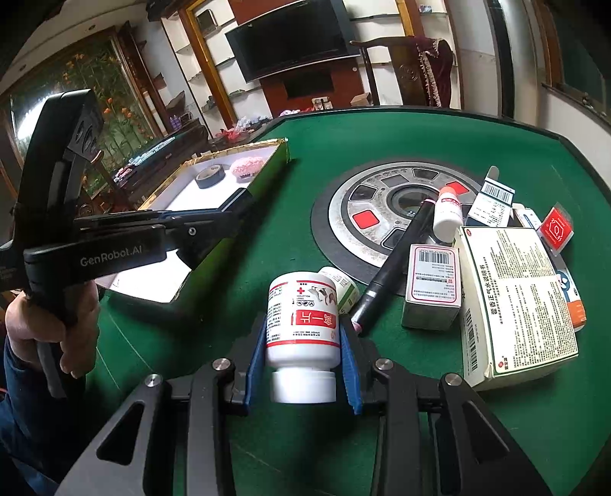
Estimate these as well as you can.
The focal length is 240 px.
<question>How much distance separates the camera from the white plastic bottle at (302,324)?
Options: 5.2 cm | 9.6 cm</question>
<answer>9.6 cm</answer>
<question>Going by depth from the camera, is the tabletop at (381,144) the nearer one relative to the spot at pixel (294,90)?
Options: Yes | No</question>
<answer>Yes</answer>
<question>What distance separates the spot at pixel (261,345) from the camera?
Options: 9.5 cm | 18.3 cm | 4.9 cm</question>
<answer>9.5 cm</answer>
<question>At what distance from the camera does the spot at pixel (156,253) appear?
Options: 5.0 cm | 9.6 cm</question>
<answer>9.6 cm</answer>
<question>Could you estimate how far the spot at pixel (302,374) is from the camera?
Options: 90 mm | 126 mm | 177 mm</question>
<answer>90 mm</answer>
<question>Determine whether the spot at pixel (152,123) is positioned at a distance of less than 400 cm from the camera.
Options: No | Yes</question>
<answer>Yes</answer>
